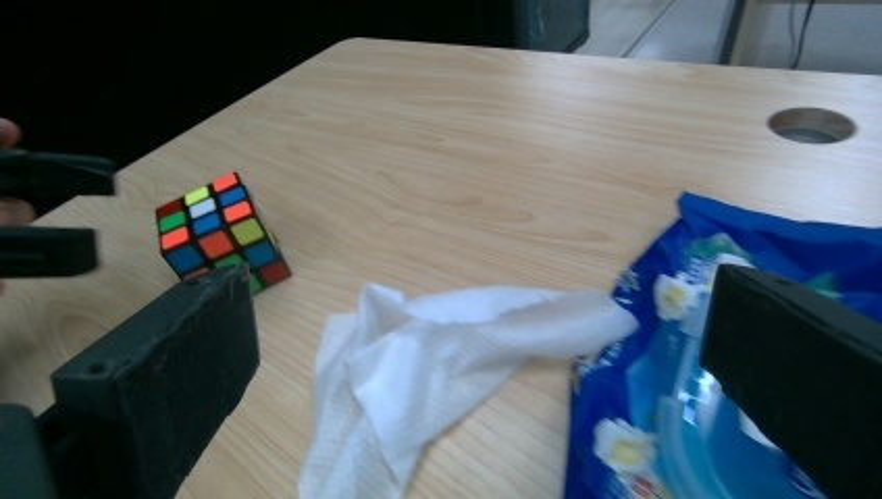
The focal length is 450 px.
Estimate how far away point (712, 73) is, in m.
0.389
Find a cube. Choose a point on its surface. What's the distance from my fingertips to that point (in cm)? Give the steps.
Where the fingertips would meet: at (475, 275), depth ~ 11.2 cm
Cube: at (215, 233), depth ~ 25.7 cm
Forward = object depth - fingertip depth = 25.7 - 11.2 = 14.5 cm
Right of the fingertips ~ -13.7 cm
Down from the fingertips ~ -1.5 cm
Total distance = sqrt(forward**2 + right**2 + down**2) = sqrt(14.5**2 + (-13.7)**2 + (-1.5)**2) = 20.0 cm
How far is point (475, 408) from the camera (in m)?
0.212
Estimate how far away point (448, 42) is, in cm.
141.0
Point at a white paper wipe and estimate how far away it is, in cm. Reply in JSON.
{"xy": [421, 354], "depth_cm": 21.9}
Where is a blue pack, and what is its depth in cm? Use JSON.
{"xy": [666, 441], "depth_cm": 15.7}
